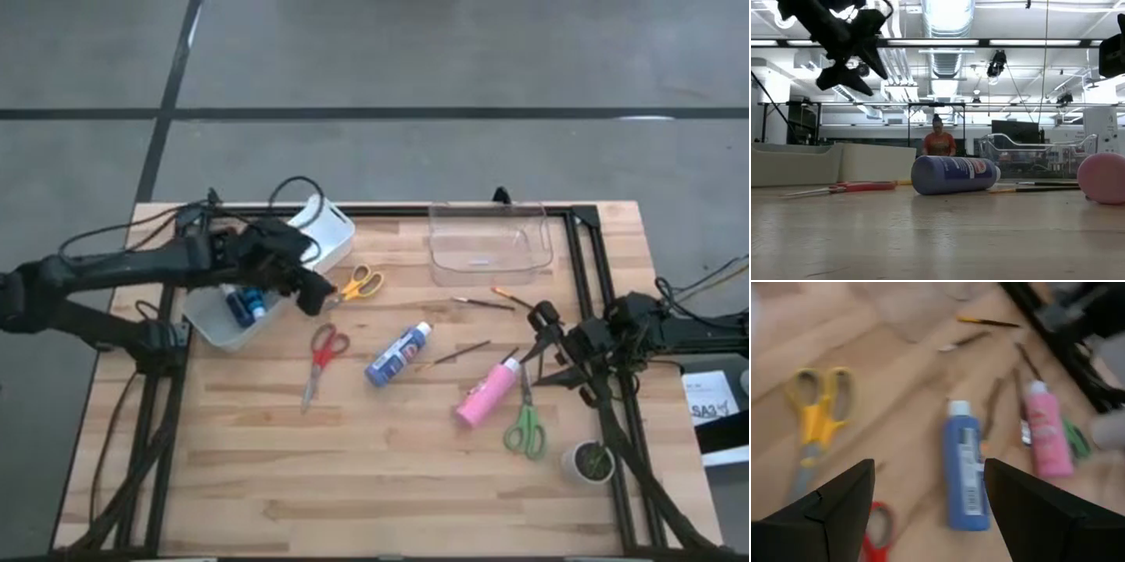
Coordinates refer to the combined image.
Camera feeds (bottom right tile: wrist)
Give me the fingertip distance to the blue-and-white tube located at (962, 465). (Unit: cm) No need to be exact. Answer in JSON. -> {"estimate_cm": 20}
From the jaws, how far left or right is the pink bottle located at (1044, 434), in cm? No need to be exact. Answer in JSON. Positive means right. -> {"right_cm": 21}
Suppose you drive the end effector forward by 63 cm. Would you still come up short of the pink bottle located at (1044, 434)? Answer in JSON. -> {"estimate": false}
